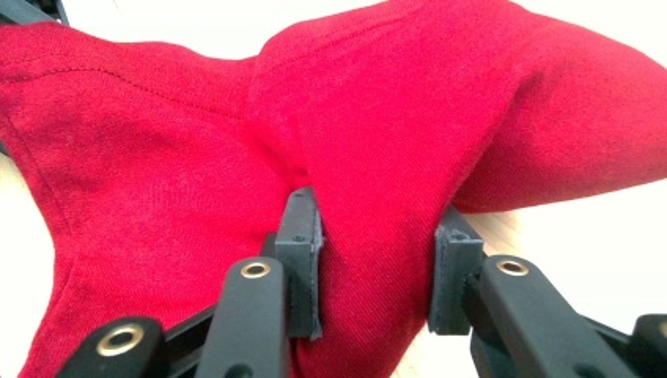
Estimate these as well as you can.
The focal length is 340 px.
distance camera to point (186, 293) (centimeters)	9.1
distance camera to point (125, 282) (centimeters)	9.2
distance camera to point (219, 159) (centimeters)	11.5
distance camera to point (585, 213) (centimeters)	17.4
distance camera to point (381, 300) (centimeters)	7.5
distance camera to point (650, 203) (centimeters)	17.6
